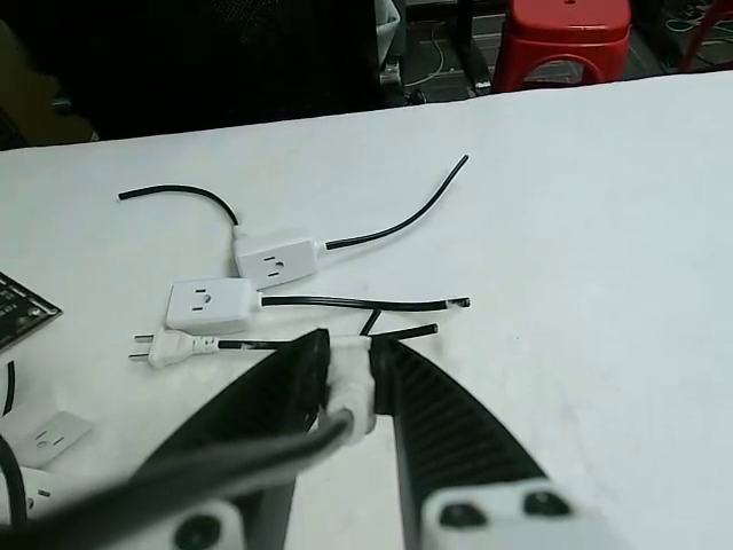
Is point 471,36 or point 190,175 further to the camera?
point 471,36

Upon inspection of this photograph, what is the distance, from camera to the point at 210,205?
40.1 centimetres

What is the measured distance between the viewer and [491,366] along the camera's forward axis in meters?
0.288

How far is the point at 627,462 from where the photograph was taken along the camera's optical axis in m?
0.248

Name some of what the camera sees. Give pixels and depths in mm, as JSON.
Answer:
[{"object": "white connector", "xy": [353, 401], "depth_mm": 118}]

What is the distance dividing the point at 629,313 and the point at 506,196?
0.387 feet

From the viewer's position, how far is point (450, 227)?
14.22 inches

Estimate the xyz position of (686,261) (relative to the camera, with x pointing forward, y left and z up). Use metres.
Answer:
(0.323, -0.202, 0.004)

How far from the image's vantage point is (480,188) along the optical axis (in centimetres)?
38.4

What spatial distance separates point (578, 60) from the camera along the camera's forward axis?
1.204m

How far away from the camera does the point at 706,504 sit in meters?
0.233

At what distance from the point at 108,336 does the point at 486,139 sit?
31.2cm

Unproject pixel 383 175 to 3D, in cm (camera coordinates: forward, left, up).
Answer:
(40.4, -1.8, 7.1)

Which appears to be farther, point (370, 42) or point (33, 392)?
point (370, 42)

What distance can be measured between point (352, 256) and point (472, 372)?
0.376 ft

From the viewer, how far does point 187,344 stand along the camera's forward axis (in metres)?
0.301

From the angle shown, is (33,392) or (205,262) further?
(205,262)

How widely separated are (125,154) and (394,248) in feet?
0.873
